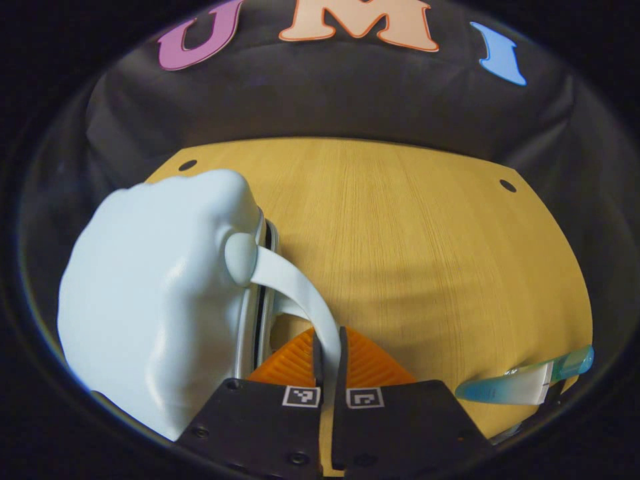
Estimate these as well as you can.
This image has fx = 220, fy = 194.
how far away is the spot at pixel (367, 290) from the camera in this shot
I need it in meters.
It's about 0.236 meters away.
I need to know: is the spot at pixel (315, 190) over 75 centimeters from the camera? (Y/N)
N
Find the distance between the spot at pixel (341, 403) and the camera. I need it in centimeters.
Estimated at 5.8 centimeters.
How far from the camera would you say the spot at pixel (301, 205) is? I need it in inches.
Close to 13.4 inches.
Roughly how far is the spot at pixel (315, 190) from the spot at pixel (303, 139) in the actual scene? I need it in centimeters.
Approximately 26.7 centimeters.
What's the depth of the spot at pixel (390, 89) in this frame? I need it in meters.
That's 0.364 meters.
